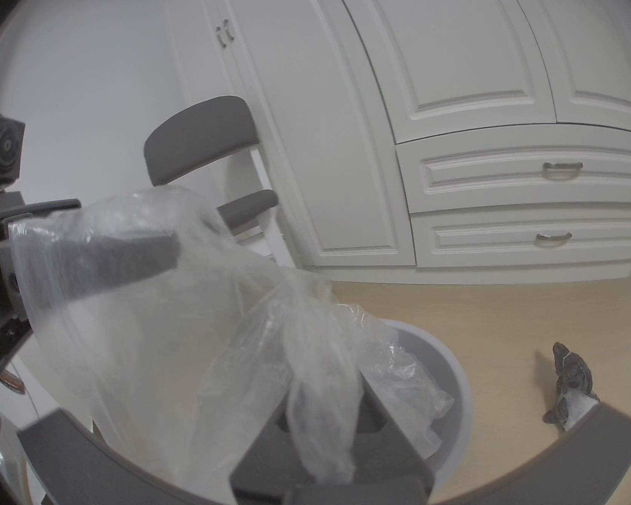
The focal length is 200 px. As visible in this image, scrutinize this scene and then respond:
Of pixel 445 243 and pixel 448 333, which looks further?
pixel 445 243

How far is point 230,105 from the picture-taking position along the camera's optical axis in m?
0.51

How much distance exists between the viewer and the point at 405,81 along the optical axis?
33.2cm

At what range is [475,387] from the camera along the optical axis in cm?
27.1

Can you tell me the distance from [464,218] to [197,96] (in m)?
1.09

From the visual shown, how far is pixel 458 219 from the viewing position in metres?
0.43

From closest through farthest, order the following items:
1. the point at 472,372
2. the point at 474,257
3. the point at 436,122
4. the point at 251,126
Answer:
the point at 472,372, the point at 436,122, the point at 474,257, the point at 251,126

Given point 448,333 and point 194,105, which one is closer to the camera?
point 448,333

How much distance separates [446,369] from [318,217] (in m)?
0.58

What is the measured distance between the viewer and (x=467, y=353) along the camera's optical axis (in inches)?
13.47

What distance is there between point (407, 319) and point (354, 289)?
0.25 meters

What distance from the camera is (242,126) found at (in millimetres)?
530

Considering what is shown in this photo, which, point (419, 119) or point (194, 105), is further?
point (194, 105)

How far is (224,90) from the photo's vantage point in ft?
1.85

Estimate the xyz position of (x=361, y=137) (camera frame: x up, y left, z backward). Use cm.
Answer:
(29.7, -11.6, -45.9)

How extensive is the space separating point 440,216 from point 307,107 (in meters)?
0.47

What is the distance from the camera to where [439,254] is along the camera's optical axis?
20.04 inches

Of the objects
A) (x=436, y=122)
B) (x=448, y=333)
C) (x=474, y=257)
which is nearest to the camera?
(x=436, y=122)

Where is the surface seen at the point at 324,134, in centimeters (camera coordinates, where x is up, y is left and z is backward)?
(33.0, -2.4, -50.2)

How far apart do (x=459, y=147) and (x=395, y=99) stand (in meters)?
0.18

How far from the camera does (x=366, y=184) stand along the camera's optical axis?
0.52 m

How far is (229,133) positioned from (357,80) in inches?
15.74

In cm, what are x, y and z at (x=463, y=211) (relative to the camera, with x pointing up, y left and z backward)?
(10.5, -37.0, -41.4)
